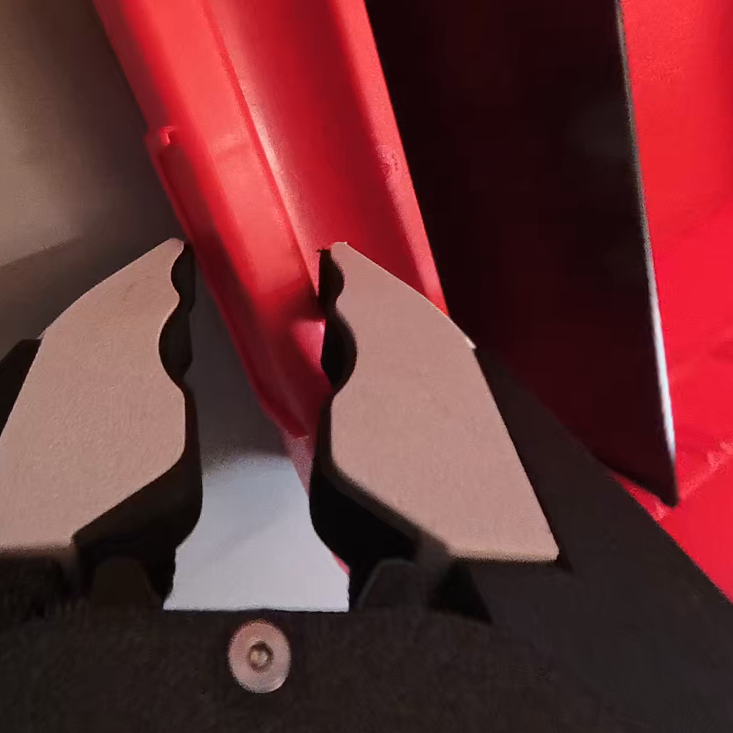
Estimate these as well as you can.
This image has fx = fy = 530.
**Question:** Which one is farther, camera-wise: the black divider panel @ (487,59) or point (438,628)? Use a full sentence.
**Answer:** Depth comparison of the black divider panel @ (487,59) and point (438,628): the farther is the black divider panel @ (487,59).

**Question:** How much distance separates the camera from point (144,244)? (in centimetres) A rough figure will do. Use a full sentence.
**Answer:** The estimated depth of point (144,244) from the camera is 14 centimetres.

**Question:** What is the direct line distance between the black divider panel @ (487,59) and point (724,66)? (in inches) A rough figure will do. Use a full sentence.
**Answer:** The distance from the black divider panel @ (487,59) to point (724,66) is 8 inches.

